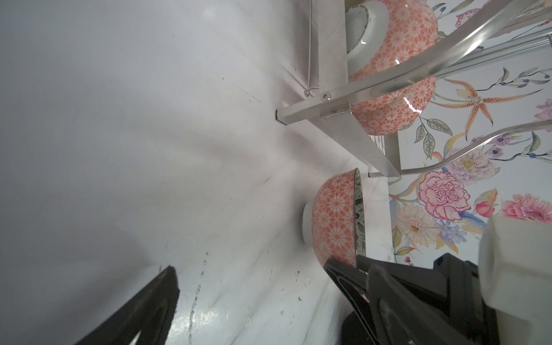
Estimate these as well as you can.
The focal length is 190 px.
How far left or right should I steer the arm to line up with the patterned bowl at (334, 222)?
[a] 6 centimetres right
[b] 6 centimetres left
-> a
Along the approach axis only, how far from the fingertips to the patterned bowl at (334, 222)?
[a] 7 centimetres
[b] 15 centimetres
-> a
